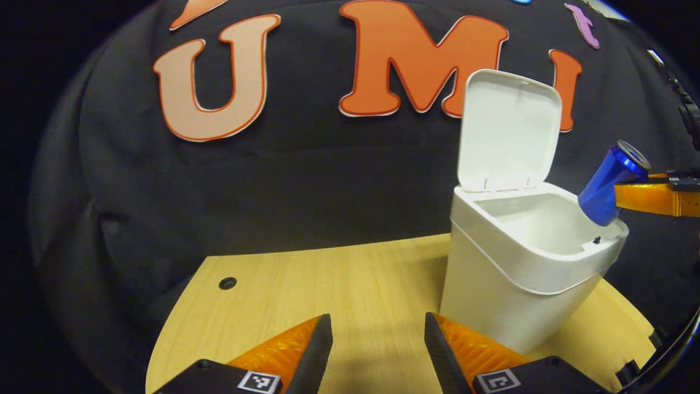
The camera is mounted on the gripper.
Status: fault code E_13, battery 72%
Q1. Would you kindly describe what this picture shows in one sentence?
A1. A wrist camera view shows a white lidded bin standing open on a wooden surface, with a second gripper holding a blue can over it and large letters on a dark cloth behind.

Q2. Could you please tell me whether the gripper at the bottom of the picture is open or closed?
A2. It is open.

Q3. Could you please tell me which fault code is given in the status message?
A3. E_13

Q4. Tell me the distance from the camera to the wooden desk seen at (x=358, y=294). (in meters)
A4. Somewhere near 0.471 meters.

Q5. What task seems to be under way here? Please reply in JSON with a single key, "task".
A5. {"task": "putting a can into a bin"}

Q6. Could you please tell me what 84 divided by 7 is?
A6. It is 12.

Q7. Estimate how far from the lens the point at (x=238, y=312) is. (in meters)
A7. The point at (x=238, y=312) sits about 0.430 meters away.

